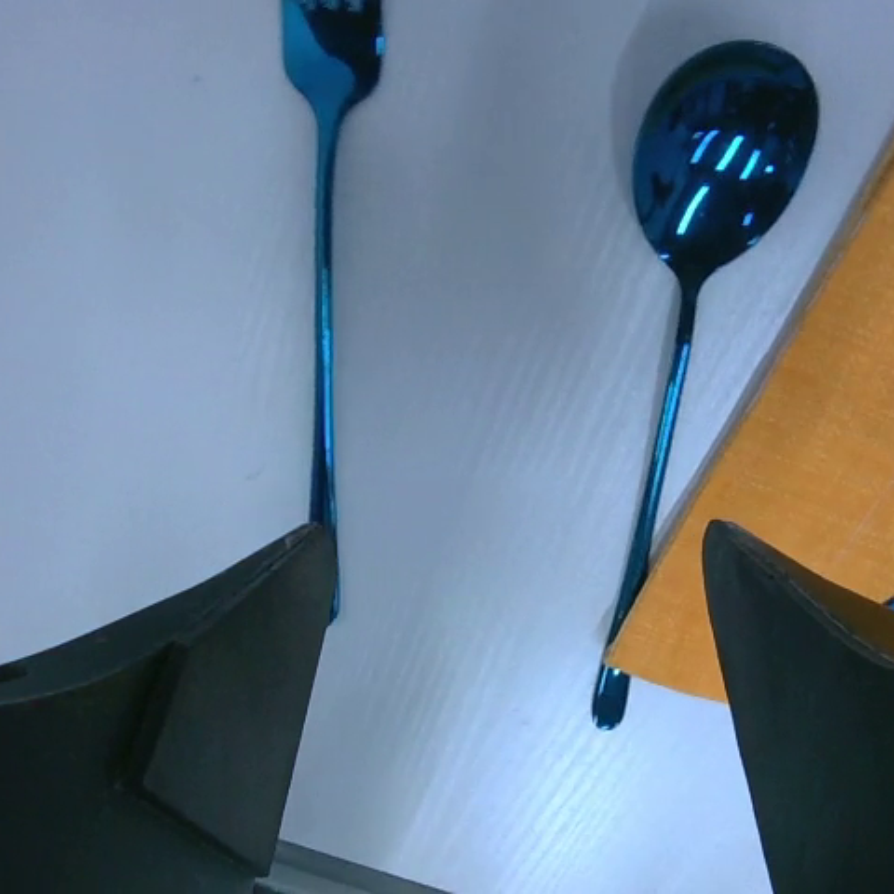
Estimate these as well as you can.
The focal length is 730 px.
Would a gripper moving from the blue spoon seen at 721,129 to the blue fork seen at 325,282 need to go rightward in the frame? Answer in JSON.
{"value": "no"}
If the camera photo were rotated 360 degrees, which side of the blue spoon seen at 721,129 would the blue fork seen at 325,282 appear on: left or right? Answer in JSON.
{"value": "left"}
